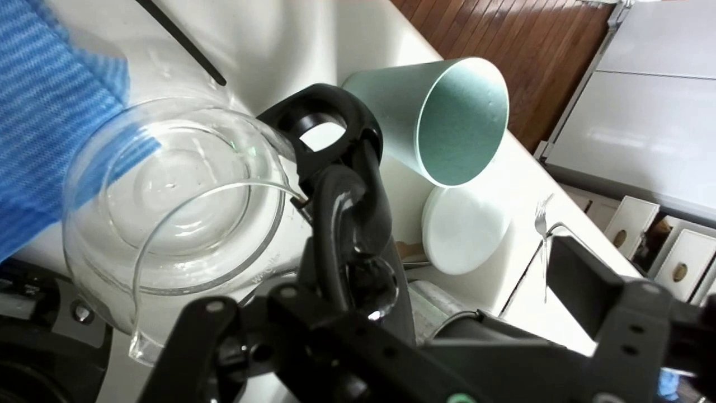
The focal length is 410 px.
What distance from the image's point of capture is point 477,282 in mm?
586

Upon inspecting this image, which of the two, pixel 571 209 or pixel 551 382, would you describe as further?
pixel 571 209

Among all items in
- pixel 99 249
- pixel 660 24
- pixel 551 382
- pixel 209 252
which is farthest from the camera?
pixel 660 24

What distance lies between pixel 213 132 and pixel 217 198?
0.05 meters

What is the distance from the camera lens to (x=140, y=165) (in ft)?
0.91

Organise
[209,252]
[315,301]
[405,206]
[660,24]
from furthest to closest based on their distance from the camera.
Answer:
[660,24] → [405,206] → [209,252] → [315,301]

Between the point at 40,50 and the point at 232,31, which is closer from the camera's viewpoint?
the point at 40,50

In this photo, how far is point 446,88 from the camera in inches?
12.67

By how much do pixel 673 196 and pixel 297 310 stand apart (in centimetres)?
202.6

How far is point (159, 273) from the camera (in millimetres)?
316

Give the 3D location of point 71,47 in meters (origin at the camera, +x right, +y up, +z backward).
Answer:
(-0.168, 0.091, -0.238)

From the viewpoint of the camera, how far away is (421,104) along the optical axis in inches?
10.10

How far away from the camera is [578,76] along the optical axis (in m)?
2.15

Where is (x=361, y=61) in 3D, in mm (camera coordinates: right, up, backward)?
(0, 125, -363)

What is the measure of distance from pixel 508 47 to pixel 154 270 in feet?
6.07

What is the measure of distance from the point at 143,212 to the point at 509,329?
33.4cm

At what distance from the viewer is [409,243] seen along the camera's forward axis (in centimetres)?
47.2

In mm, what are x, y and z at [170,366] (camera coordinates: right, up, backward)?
(-40, -34, -87)

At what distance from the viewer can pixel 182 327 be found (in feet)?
0.33

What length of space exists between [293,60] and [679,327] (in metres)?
0.30

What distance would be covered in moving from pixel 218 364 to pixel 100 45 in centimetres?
24.6

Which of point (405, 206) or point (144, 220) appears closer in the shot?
point (144, 220)

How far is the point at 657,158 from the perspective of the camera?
1.77 meters
